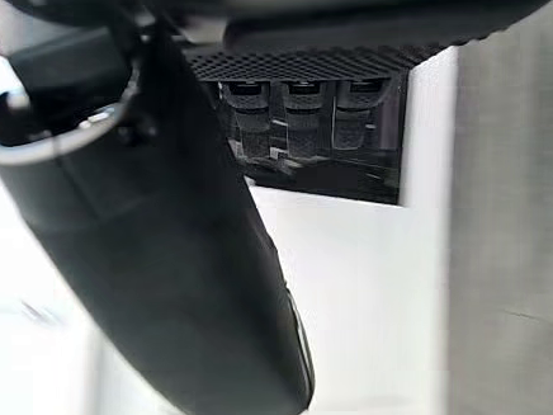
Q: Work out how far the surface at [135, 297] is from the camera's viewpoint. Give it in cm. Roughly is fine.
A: 6 cm.
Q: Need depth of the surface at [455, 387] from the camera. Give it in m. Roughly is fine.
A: 0.86 m.
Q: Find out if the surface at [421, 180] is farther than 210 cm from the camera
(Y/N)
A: N.
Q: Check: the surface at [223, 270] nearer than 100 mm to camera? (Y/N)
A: Y.
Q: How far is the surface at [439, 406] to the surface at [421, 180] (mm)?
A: 521 mm.
